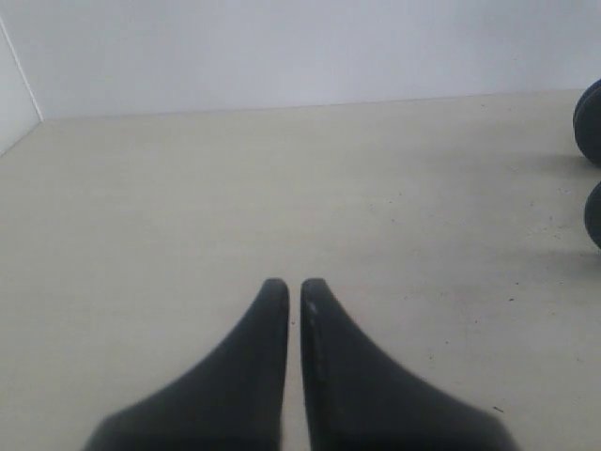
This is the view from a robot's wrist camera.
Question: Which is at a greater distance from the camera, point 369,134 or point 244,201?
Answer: It's point 369,134.

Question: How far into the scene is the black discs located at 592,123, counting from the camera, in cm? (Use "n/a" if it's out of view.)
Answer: Around 43.9 centimetres.

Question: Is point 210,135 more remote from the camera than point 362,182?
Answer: yes

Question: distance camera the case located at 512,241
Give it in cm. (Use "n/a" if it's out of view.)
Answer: n/a

